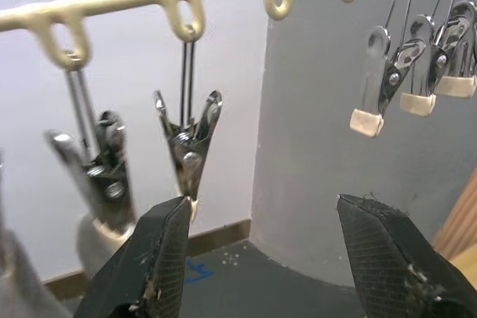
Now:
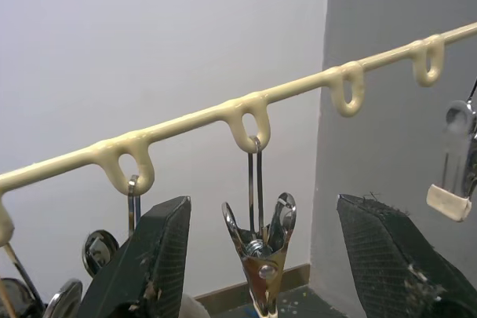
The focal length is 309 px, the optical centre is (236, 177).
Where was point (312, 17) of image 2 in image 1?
out of view
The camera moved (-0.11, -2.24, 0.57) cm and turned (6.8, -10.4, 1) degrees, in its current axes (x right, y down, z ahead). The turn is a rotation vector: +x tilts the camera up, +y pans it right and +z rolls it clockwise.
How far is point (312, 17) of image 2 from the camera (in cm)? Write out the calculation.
In image 1: out of view, so can't triangulate
Depth ≈ 83.4 cm
